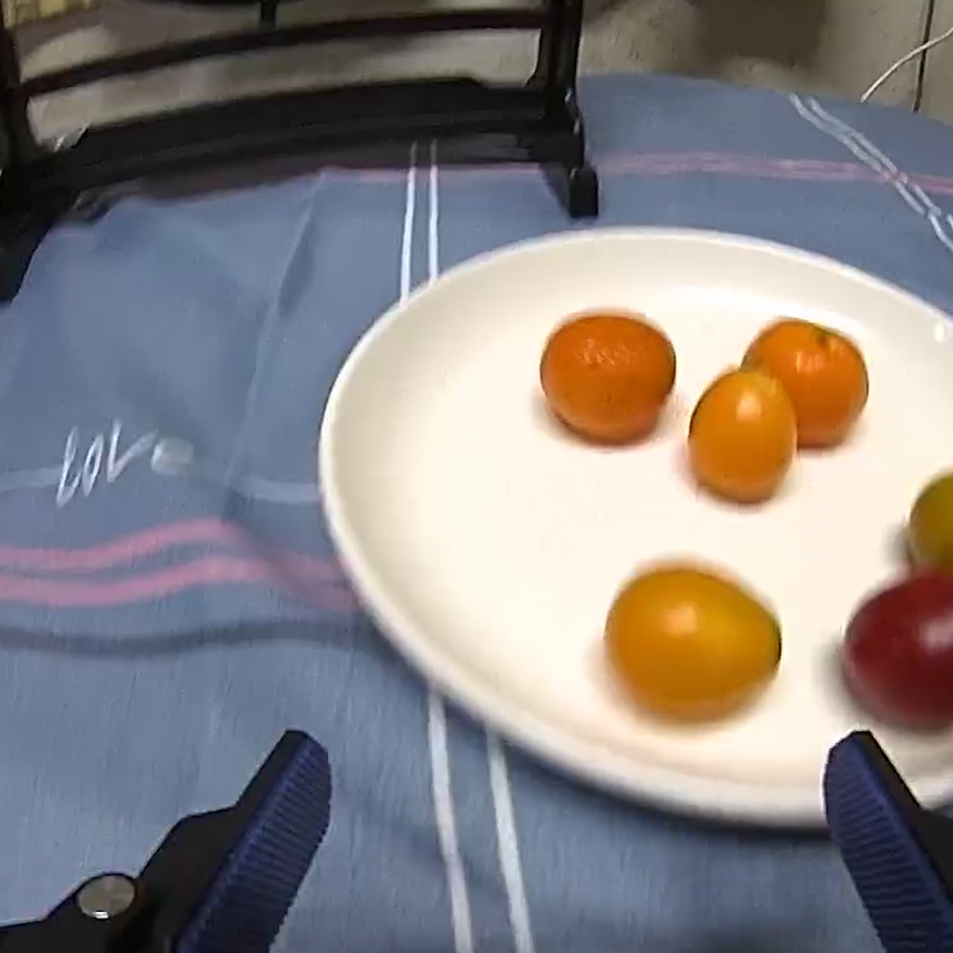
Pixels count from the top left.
The large orange at 606,368 has a width of 4.4 cm.
The z-distance from the camera to the white plate is 23.1 cm.
